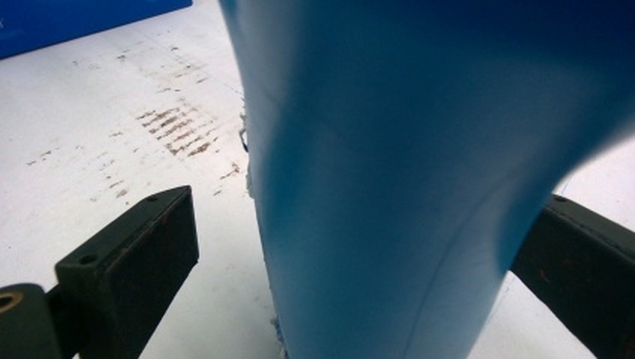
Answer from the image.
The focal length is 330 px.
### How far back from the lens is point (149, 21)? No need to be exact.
0.39 m

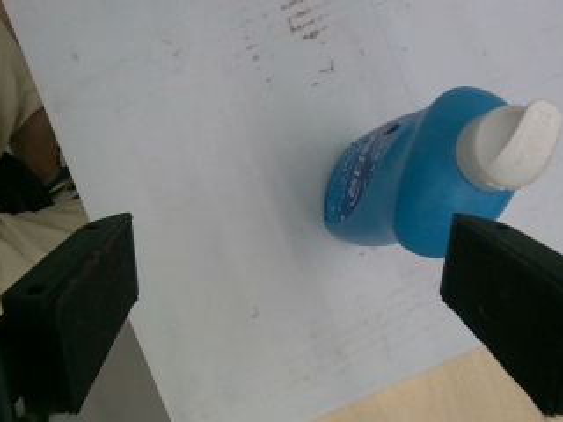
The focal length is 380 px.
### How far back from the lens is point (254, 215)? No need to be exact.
0.33 m

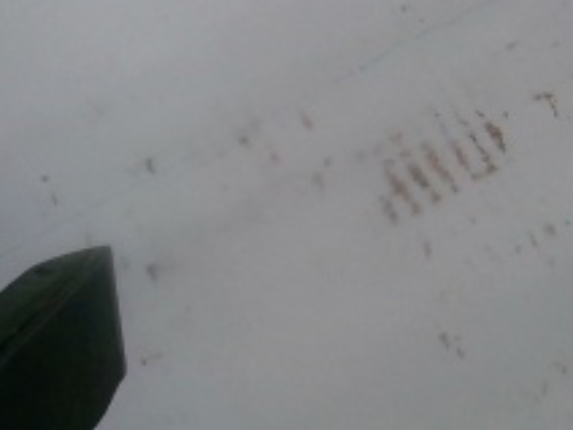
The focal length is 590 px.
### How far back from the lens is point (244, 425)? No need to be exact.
0.27 m

